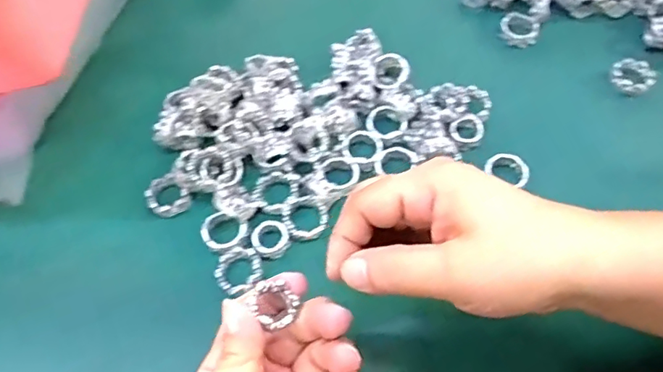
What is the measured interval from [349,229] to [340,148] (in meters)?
0.14

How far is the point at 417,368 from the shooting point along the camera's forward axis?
0.32m

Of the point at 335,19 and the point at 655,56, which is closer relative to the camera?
the point at 655,56

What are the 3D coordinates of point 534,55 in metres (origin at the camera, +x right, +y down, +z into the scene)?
(0.159, -0.103, 0.410)

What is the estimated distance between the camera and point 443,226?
22.9cm

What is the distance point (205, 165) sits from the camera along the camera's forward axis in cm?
36.5

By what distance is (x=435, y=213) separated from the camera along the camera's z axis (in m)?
0.23

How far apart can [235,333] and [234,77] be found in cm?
21.7

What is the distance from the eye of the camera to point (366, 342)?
32.1 cm

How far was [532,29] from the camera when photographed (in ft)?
1.35

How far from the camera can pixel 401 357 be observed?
0.32 m

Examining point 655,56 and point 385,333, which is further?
point 655,56

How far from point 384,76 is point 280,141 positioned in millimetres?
101

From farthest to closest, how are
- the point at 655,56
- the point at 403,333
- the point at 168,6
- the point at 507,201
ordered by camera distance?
the point at 168,6 → the point at 655,56 → the point at 403,333 → the point at 507,201

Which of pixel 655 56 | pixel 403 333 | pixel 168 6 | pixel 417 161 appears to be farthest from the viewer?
pixel 168 6

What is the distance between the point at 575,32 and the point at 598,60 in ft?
0.11

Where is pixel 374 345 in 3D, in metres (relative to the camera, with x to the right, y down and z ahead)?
(0.026, 0.094, 0.320)

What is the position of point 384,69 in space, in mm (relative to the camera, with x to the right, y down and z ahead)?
(41, -89, 404)

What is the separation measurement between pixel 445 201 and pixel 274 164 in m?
0.17

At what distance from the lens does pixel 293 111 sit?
1.237 ft

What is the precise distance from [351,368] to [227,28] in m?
0.35

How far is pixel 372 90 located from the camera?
15.25 inches

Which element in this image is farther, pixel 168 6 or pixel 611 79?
pixel 168 6
